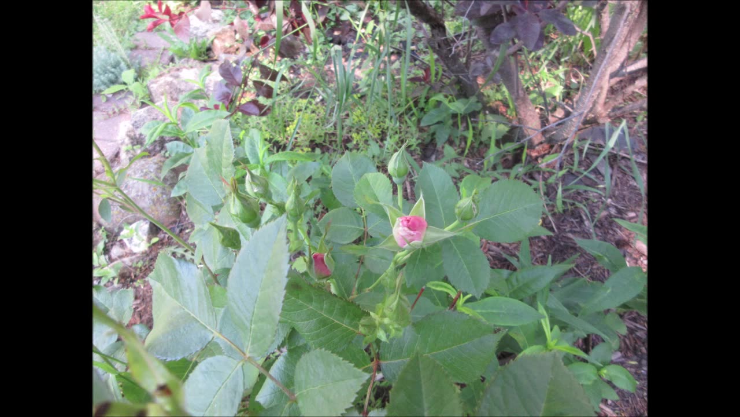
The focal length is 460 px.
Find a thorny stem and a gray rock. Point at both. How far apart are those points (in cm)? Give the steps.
Thorny stem: pixel (372, 379), depth ~ 28.4 cm
Gray rock: pixel (143, 196), depth ~ 92.2 cm
Gap in the image plane ~ 47.7 cm
Depth gap = 92.2 - 28.4 = 63.8 cm
Total distance = sqrt(gap in the image plane**2 + depth gap**2) = sqrt(47.7**2 + 63.8**2) = 79.7 cm
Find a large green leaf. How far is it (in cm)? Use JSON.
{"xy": [259, 286], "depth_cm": 22.1}
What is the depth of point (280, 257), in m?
0.218
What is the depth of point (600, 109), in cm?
79.5
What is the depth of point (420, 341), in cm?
29.1
